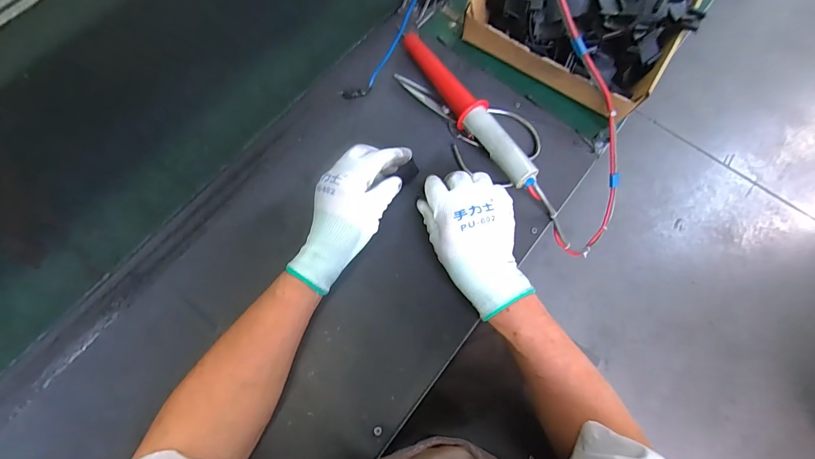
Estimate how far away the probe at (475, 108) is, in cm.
45.5
